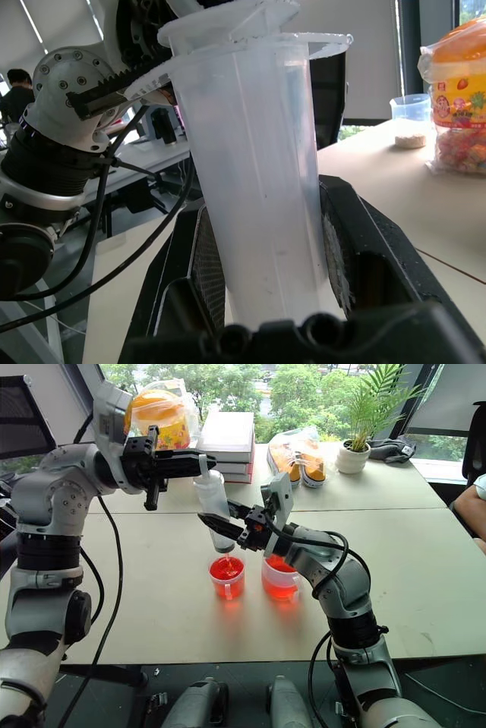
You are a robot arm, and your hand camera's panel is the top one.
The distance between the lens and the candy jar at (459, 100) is 0.43 metres.
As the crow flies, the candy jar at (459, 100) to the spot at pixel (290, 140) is 0.49 metres.
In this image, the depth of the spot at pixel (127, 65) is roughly 0.17 metres.
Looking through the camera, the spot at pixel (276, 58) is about 0.07 metres away.
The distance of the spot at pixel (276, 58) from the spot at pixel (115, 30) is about 0.12 metres.
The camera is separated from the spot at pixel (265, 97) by 0.07 metres.
